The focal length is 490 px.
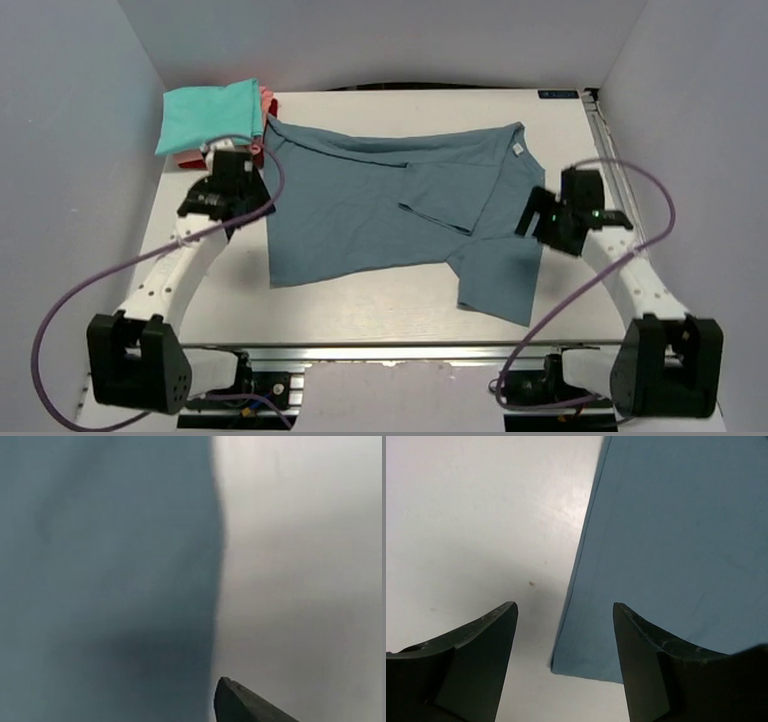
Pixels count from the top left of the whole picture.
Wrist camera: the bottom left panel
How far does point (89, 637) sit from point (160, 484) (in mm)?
74

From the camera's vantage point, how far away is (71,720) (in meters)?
0.231

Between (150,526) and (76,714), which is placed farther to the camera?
(76,714)

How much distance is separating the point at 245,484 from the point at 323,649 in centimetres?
7.6

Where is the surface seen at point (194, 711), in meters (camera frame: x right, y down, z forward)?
(0.001, 0.061, 0.226)

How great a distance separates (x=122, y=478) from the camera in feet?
0.672

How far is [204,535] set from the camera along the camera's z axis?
0.682 feet

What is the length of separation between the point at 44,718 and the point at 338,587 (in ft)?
0.484

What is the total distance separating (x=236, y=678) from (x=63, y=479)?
0.114m

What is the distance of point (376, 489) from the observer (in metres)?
0.201

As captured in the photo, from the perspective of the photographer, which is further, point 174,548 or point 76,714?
point 76,714

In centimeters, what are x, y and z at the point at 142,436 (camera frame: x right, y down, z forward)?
(-2.0, -5.6, 20.1)

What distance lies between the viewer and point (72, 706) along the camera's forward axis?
0.229 metres

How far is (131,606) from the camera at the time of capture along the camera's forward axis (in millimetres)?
216

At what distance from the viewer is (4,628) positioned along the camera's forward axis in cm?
22.3

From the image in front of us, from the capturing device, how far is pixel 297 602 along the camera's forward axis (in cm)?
21.2
